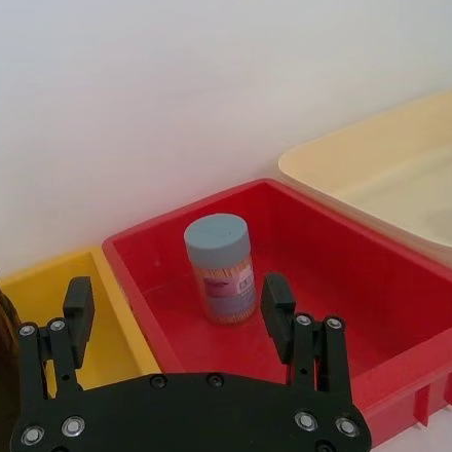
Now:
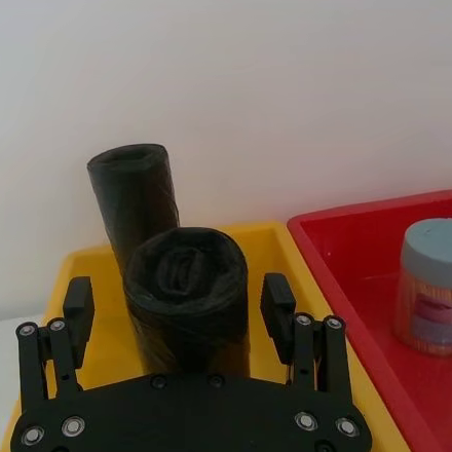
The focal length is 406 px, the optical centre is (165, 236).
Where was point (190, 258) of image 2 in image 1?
out of view
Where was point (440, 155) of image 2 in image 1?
[215, 164]
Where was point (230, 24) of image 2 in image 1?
[4, 87]
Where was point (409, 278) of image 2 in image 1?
[195, 268]
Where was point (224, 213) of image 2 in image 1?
[49, 248]
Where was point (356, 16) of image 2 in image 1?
[111, 69]
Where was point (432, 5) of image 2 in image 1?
[167, 55]
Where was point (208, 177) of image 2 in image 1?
[24, 219]
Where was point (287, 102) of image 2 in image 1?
[75, 144]
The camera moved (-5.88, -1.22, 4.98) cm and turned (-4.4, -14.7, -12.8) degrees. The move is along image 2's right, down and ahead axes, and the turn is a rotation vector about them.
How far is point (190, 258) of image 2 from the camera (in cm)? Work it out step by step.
In image 1: out of view, so can't triangulate
Estimated depth ~ 14.0 cm
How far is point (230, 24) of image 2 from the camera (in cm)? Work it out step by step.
In image 1: (4, 87)
Lens distortion: small
Corrected for the turn = (4, 87) rotated by (4.4, 14.7, 12.8) degrees = (150, 40)
Shift in x = 150 - 230 = -80 px
Pixels from centre = 150 - 165 = -15 px
Depth = (focal length * move right - pixels from centre * move ahead) / shift = (406 * (-5.88) - (-15) * 4.98) / (-80) = (-2387.28 - (-74.7)) / (-80) = -2312.58 / (-80) = 28.9 cm
